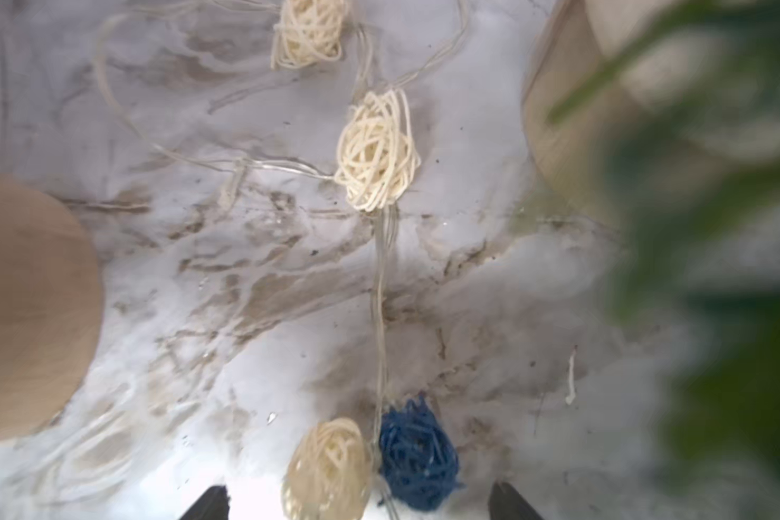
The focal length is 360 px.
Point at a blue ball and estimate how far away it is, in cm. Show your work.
Position in the image: (416, 460)
Edge pixels: (381, 474), (450, 440)
Size in the image = sqrt((450 - 381)^2 + (474 - 440)^2) = 77 px
Actual size: about 2.4 cm
Depth = focal length * actual size / size in the image = 360 * 2.4 / 77 = 11.2 cm
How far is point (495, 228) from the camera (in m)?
0.132
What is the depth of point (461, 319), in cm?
13.1
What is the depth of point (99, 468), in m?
0.148
